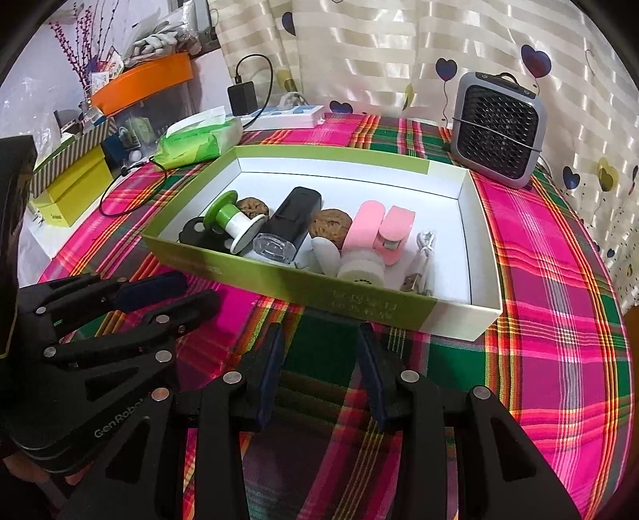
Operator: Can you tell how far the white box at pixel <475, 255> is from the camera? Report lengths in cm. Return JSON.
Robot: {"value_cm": 14.5}
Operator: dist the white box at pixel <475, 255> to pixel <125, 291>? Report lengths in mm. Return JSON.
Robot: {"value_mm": 228}
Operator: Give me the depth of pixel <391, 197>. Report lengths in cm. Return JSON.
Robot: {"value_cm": 20.9}
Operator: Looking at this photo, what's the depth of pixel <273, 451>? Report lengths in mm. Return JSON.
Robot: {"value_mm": 93}
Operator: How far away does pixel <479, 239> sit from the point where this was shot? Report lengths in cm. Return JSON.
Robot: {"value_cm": 14.1}
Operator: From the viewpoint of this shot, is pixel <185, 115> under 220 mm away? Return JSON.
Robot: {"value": false}
